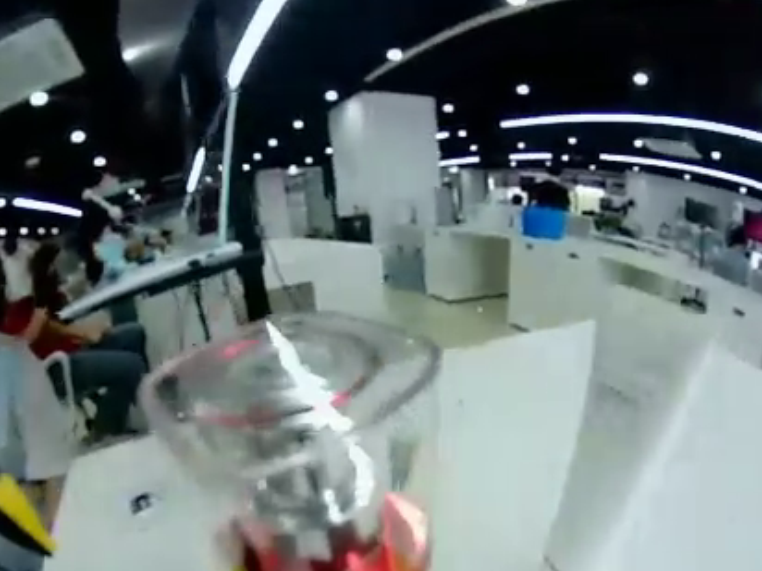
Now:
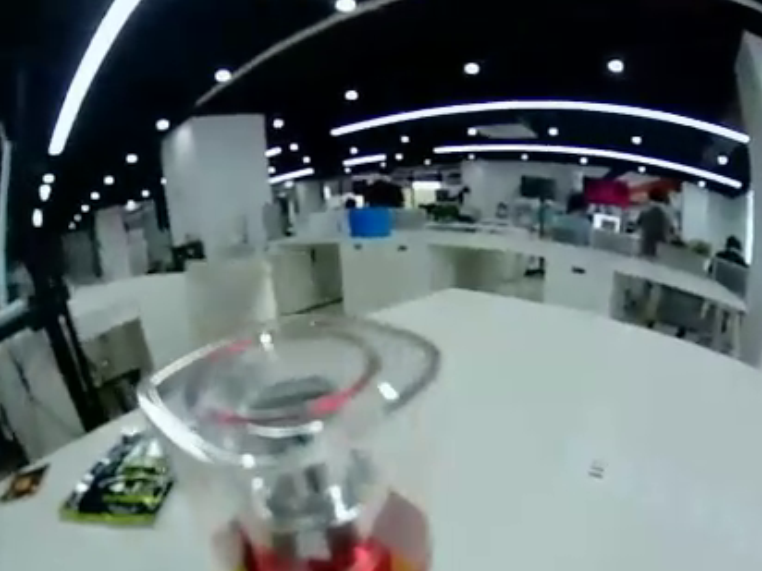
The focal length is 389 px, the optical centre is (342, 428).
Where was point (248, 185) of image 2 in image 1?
[418, 166]
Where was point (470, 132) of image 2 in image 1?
[636, 143]
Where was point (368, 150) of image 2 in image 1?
[535, 147]
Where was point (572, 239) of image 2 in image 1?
[730, 275]
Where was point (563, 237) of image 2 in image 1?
[722, 272]
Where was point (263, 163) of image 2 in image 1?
[433, 146]
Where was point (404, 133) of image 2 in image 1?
[571, 135]
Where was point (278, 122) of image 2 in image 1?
[448, 107]
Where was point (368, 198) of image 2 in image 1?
[535, 197]
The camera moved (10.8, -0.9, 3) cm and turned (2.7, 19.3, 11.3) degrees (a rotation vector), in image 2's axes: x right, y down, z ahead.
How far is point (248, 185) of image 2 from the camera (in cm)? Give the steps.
Same point in image 1: (418, 166)
Lens distortion: too large to triangulate
Depth ≈ 385.1 cm
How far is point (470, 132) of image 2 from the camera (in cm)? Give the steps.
Same point in image 1: (636, 143)
Lens distortion: too large to triangulate
Depth ≈ 445.5 cm
